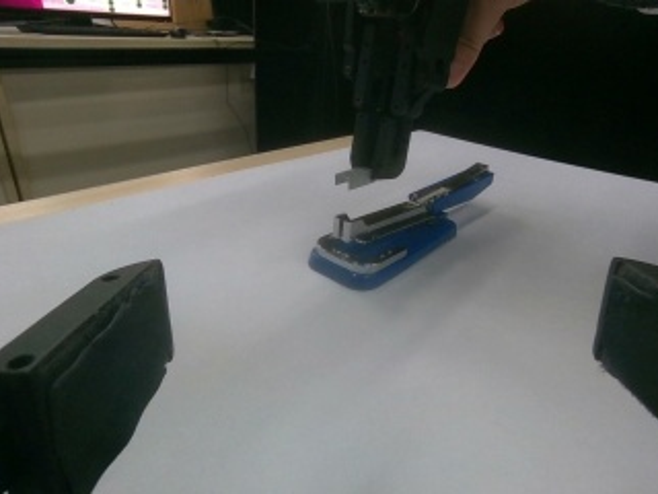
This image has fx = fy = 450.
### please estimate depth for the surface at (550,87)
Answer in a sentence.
The surface at (550,87) lies at roughly 0.768 m from the camera.

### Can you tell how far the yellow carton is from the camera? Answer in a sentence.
This image doesn't seem to have a yellow carton in it.

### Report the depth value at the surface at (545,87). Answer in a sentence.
The photo places the surface at (545,87) at a depth of 0.771 m.

